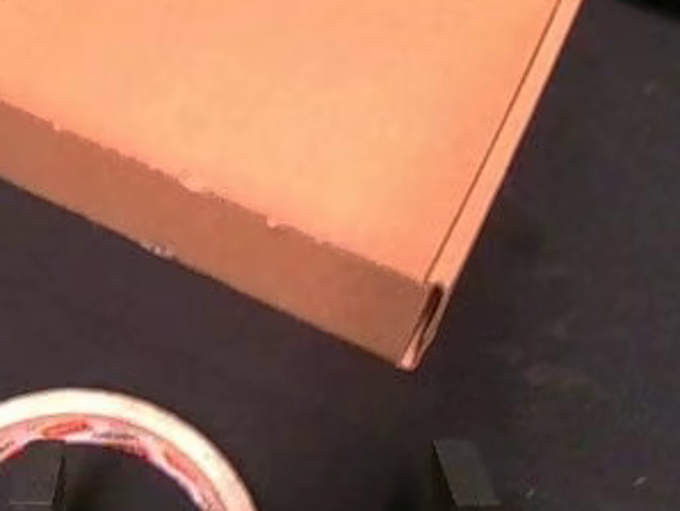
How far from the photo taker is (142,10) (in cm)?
32.6

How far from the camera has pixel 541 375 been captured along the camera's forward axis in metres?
0.257

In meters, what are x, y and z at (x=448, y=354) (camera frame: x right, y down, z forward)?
(0.029, 0.027, 0.256)

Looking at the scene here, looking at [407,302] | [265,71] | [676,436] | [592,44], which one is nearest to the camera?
[407,302]

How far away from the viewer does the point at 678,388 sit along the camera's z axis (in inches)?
10.24

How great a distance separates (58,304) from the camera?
0.248 metres

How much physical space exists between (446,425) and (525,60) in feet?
0.504

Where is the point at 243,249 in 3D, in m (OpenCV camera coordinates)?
(-0.027, -0.002, 0.243)

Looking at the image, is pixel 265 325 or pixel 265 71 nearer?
pixel 265 325

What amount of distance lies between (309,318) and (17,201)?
97mm

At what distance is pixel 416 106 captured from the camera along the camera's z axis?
0.313 m

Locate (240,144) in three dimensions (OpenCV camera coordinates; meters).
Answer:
(-0.033, -0.036, 0.292)

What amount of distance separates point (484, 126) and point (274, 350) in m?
0.115

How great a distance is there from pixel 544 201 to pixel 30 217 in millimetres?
161

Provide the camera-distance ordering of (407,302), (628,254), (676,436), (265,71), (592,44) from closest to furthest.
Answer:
(407,302)
(676,436)
(628,254)
(265,71)
(592,44)

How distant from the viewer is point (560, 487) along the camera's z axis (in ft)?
0.779

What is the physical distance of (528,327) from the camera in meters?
0.266

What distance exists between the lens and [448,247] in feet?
0.747

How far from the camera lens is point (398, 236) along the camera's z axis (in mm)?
278

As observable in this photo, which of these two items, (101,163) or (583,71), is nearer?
(101,163)

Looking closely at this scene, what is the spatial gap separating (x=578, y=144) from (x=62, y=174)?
172 millimetres

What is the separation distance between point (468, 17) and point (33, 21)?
16.4 cm
